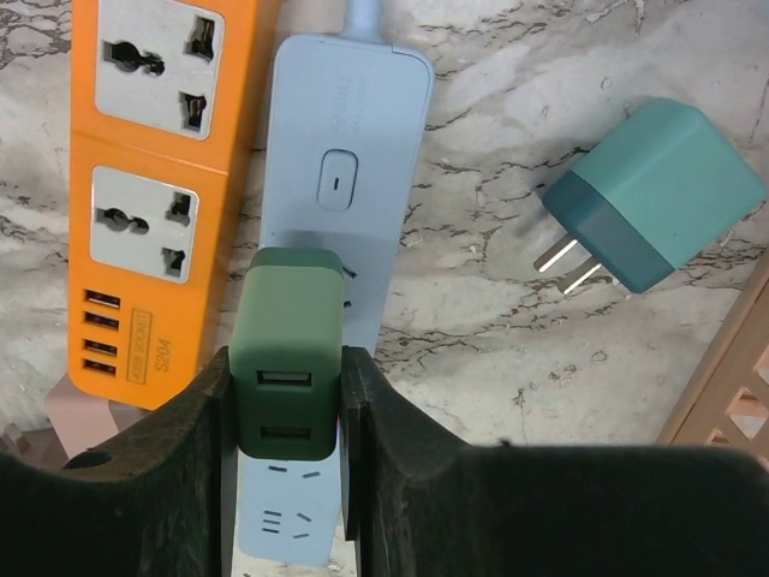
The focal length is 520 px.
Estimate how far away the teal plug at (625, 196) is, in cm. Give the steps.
True span ~ 4.4 cm
Edges: (590, 153), (682, 265)
Apparent span = sqrt((682 - 590)**2 + (265 - 153)**2) = 145 px
Distance = focal length * true span / apparent span = 520 * 4.4 / 145 = 15.8 cm
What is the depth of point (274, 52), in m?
0.16
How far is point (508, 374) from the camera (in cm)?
21.7
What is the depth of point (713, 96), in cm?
15.9
